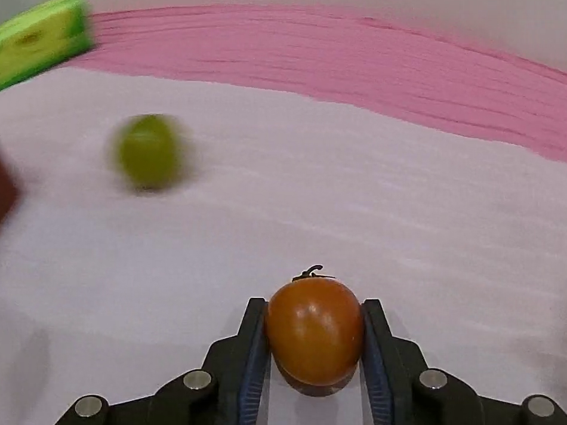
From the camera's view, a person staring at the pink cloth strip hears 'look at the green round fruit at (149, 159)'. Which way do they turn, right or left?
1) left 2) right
1

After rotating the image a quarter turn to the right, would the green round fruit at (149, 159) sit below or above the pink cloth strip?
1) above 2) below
1

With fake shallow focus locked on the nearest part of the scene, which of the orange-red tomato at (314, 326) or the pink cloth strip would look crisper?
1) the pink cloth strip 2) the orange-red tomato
2

